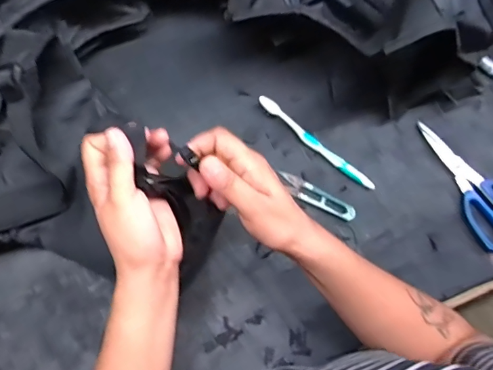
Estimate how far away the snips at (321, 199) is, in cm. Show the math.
Edges: (277, 173), (355, 217)
True span across the view: about 11.1 cm
Span in the image = sqrt((355 - 277)^2 + (217 - 173)^2) = 90 px
Focal length: about 410 px
Depth = focal length * true span / span in the image = 410 * 11.1 / 90 = 50.6 cm
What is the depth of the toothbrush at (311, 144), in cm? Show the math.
Edges: (258, 97), (372, 189)
True span across the view: about 18.7 cm
Span in the image = sqrt((372 - 258)^2 + (189 - 97)^2) = 146 px
Depth = focal length * true span / span in the image = 410 * 18.7 / 146 = 52.5 cm
